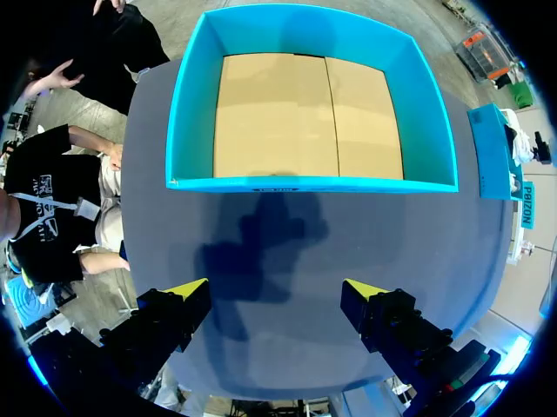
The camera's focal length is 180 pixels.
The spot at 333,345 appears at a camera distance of 331 millimeters.
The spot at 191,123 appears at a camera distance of 190 millimeters.
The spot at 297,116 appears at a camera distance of 286 millimeters.
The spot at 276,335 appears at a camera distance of 325 millimeters.
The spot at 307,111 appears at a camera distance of 285 millimeters.
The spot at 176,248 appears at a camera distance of 306 millimeters.
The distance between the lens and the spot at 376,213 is 306 millimeters.
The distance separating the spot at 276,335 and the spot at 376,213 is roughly 319 millimeters.
